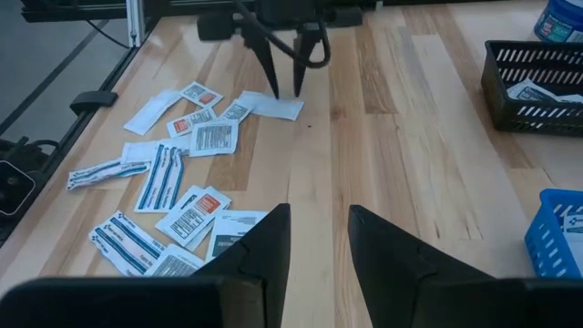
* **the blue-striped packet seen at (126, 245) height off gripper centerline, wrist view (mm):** down: 114
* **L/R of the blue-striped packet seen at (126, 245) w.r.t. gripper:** left
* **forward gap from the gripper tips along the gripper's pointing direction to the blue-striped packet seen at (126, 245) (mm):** 137
